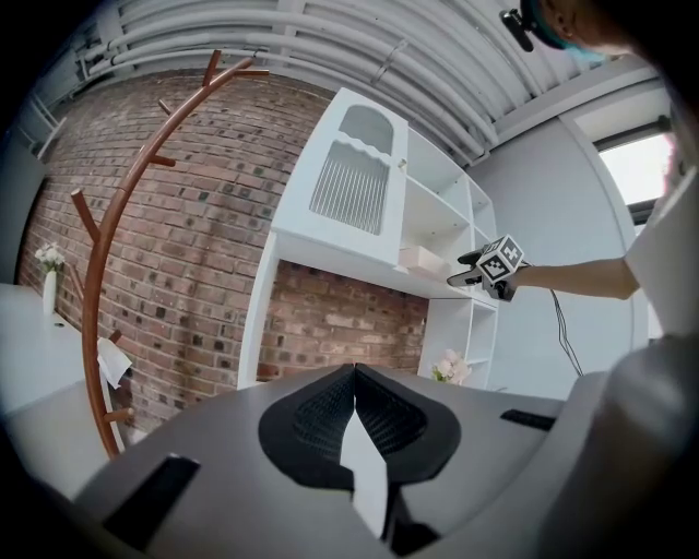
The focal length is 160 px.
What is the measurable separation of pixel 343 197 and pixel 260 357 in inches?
23.63

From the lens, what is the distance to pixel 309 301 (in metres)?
0.624

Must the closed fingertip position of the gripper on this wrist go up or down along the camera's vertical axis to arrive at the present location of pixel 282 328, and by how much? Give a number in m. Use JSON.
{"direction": "down", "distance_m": 0.123}

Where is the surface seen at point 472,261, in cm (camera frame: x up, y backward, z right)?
(5.7, -42.7, 36.0)

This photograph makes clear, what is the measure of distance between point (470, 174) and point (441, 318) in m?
1.513

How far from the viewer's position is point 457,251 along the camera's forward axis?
2.123 ft

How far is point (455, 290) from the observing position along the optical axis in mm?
522

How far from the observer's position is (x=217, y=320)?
0.489 meters

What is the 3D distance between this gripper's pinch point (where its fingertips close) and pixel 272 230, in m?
0.296

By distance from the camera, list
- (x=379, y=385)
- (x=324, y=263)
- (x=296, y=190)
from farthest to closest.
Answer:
(x=324, y=263), (x=296, y=190), (x=379, y=385)

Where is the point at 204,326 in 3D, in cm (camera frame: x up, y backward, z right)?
(-16.6, -46.6, -52.5)

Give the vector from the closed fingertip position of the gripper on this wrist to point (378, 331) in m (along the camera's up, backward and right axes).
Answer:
(-0.180, -0.625, 0.116)

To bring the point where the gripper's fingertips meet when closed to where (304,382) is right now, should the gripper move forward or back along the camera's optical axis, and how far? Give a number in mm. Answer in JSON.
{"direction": "back", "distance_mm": 30}

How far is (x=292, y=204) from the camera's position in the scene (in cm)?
31.2

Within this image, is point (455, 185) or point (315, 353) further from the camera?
point (455, 185)

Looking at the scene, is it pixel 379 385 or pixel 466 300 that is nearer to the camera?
pixel 379 385

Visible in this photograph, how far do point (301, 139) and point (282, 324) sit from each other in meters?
0.882

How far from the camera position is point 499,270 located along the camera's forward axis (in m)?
0.283

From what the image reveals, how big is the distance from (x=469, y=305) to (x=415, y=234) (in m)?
0.412

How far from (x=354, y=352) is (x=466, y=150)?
171.7cm

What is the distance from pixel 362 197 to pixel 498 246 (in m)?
0.331

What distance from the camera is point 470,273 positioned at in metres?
0.365

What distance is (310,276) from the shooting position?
0.634 m

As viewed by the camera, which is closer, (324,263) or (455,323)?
(324,263)

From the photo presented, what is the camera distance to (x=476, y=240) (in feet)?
2.300

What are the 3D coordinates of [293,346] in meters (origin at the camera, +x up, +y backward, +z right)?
(-0.251, -0.584, -0.220)

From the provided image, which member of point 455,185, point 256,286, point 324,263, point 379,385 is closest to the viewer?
point 379,385
